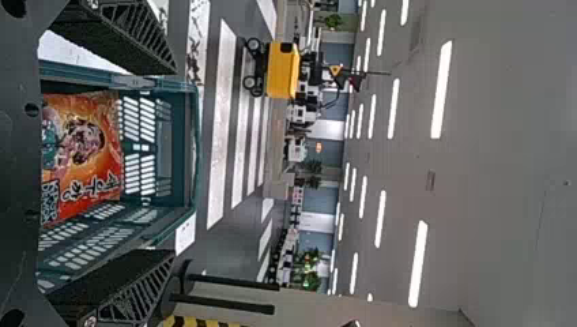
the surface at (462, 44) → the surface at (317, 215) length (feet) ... 39
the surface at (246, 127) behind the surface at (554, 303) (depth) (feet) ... 9
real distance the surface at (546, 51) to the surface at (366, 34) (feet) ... 31
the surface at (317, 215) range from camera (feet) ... 48
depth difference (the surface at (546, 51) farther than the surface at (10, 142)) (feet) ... 7
